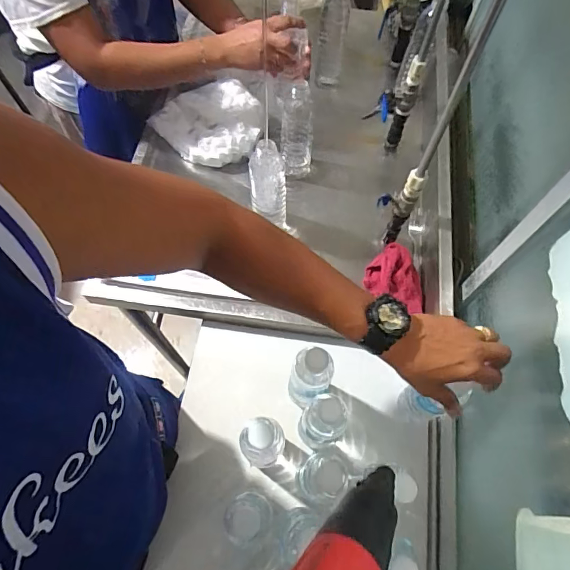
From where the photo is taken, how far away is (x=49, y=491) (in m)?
0.297

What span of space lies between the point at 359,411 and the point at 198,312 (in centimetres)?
32.3

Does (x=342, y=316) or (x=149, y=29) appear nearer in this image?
(x=342, y=316)

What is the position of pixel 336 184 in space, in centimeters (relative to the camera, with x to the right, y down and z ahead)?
(10.3, -20.2, 85.9)

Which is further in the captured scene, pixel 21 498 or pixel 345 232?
pixel 345 232

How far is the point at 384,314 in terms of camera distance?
469 mm

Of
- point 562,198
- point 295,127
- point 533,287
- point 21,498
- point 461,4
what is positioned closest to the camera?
point 21,498

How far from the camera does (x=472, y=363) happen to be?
475 millimetres

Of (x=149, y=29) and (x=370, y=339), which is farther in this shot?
(x=149, y=29)

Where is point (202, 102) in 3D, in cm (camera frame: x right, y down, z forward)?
(-16.6, -36.8, 86.0)

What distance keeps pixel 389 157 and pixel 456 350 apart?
22.25 inches

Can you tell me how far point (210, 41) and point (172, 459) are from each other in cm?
67.3

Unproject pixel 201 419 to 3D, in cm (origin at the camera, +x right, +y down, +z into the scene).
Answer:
(-13.7, 22.2, 70.2)

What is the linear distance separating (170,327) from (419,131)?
3.495ft

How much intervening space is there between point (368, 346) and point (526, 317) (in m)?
0.254

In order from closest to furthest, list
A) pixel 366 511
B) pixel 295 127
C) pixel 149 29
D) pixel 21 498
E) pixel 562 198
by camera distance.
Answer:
1. pixel 21 498
2. pixel 366 511
3. pixel 562 198
4. pixel 295 127
5. pixel 149 29

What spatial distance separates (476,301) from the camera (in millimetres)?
644

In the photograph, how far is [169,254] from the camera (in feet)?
1.267

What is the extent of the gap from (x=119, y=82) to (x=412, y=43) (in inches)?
23.31

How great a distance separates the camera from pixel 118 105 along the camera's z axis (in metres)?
0.921

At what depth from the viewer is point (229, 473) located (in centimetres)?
66.9

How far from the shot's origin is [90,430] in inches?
12.20

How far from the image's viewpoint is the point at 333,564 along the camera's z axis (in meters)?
0.317
